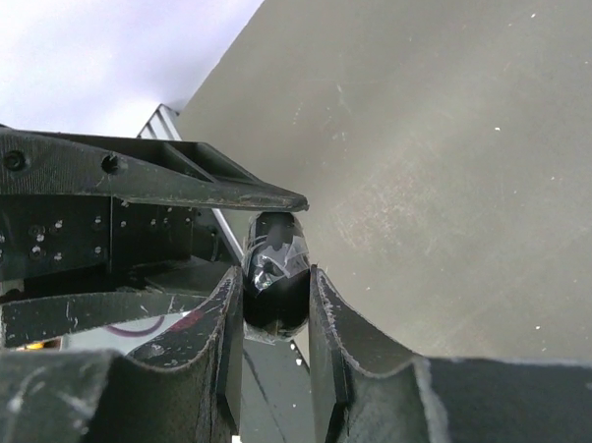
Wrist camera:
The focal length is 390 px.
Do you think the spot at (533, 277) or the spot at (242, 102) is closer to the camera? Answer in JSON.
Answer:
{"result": "spot at (533, 277)"}
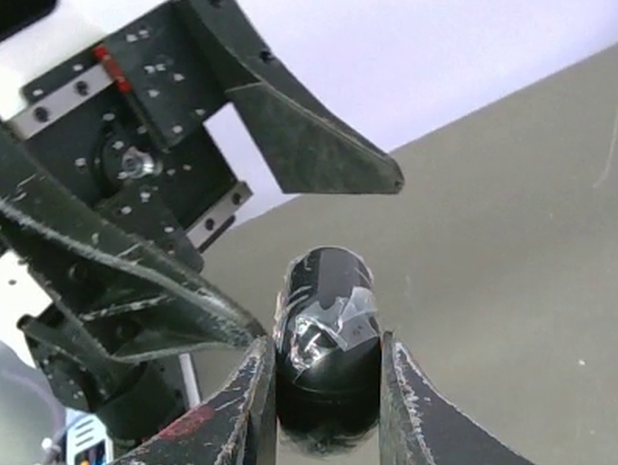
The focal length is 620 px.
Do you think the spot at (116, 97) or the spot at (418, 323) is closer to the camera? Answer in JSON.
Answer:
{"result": "spot at (116, 97)"}
